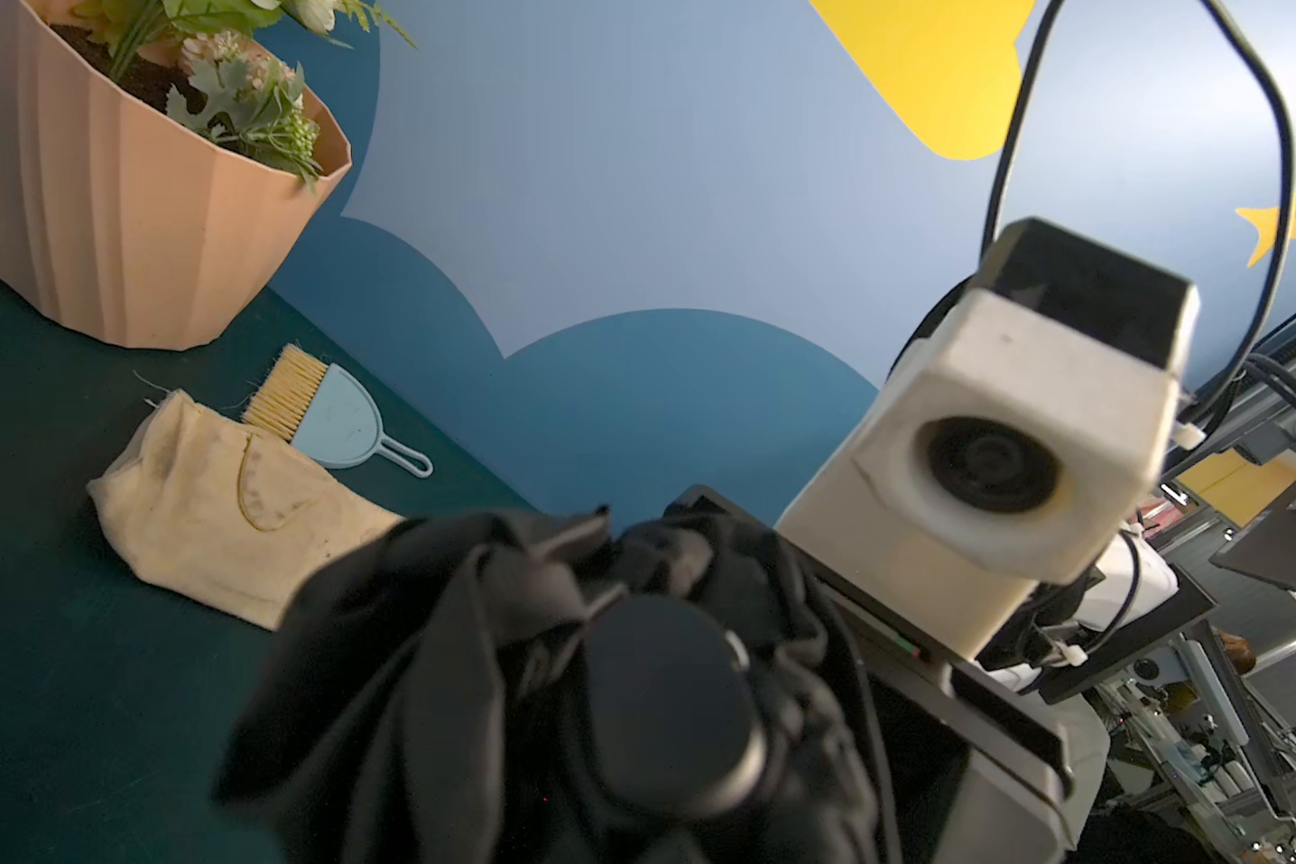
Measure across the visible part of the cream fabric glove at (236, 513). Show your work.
Physical size: about 12.2 cm
Endpoints: (183, 594), (283, 442)
Apparent size = sqrt((283 - 183)^2 + (594 - 442)^2) = 182 px
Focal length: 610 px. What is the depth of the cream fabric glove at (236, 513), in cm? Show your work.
Distance from the camera = focal length * physical size / apparent size = 610 * 12.2 / 182 = 40.9 cm
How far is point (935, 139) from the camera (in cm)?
52.8
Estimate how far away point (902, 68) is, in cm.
50.7
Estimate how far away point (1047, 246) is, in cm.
10.2
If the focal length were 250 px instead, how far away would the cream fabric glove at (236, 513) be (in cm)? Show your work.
Distance from the camera = focal length * physical size / apparent size = 250 * 12.2 / 182 = 16.8 cm
